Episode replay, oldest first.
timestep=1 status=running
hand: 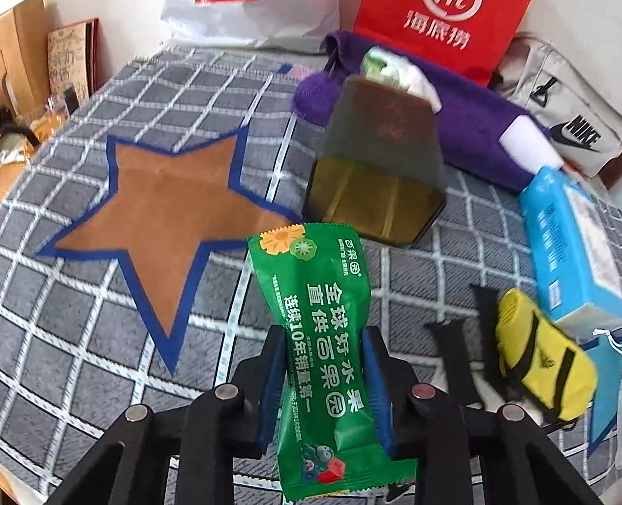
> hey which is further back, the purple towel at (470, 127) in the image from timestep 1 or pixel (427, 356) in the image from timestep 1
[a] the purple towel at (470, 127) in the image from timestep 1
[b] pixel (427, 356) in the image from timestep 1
a
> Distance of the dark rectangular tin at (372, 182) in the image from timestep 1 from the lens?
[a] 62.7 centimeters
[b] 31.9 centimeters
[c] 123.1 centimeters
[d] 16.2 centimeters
d
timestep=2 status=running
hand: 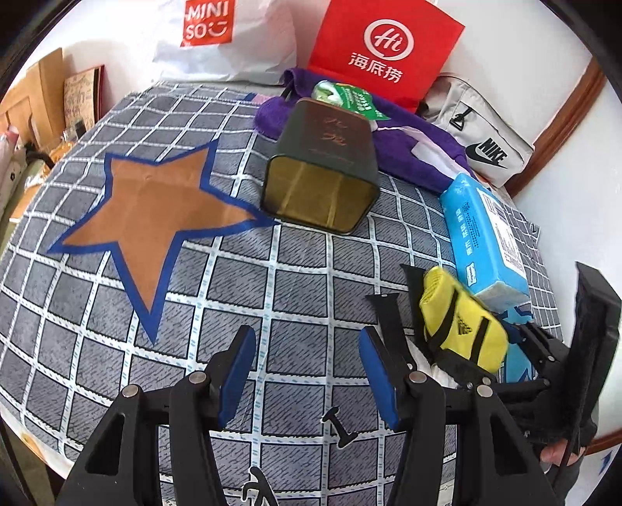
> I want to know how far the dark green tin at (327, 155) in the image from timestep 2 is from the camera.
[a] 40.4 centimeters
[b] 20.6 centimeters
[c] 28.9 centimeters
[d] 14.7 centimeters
d
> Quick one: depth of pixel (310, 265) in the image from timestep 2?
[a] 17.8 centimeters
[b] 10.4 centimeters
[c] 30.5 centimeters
a
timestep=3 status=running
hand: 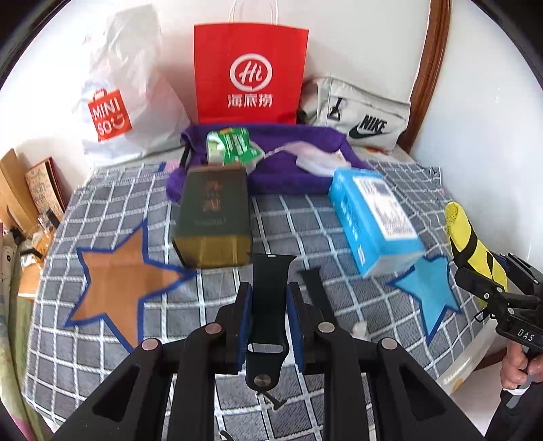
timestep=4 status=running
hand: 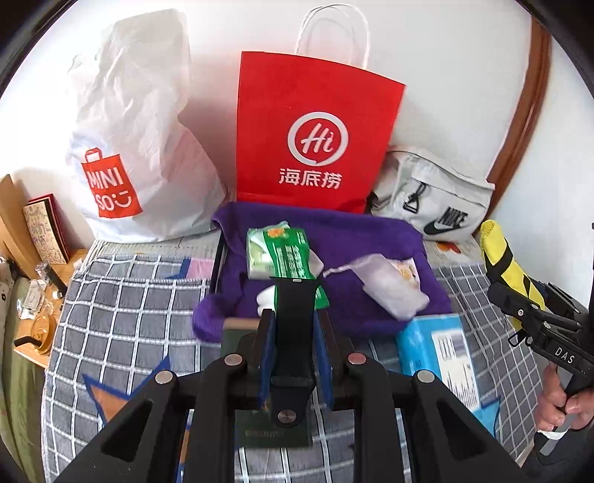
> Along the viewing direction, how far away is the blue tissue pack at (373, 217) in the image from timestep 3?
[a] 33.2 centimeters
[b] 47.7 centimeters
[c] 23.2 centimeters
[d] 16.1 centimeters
c
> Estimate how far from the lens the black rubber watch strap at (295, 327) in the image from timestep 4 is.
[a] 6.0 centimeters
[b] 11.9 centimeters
b
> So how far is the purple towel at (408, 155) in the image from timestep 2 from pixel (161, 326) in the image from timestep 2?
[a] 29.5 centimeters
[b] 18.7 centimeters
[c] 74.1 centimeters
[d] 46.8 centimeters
a
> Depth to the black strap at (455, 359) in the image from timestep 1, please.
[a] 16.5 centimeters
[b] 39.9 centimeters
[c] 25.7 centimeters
a
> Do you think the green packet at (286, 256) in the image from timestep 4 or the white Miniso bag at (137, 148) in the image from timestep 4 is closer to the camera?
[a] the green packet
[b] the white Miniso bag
b
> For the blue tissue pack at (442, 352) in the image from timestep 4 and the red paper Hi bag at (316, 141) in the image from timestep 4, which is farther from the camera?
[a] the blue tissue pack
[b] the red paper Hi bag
b
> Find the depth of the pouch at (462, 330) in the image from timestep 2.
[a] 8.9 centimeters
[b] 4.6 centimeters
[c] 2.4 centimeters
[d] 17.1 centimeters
d
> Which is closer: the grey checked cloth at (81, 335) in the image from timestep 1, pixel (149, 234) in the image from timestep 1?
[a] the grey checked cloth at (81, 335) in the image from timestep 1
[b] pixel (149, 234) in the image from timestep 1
a
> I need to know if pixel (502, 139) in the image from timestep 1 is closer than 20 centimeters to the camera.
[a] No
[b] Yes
a
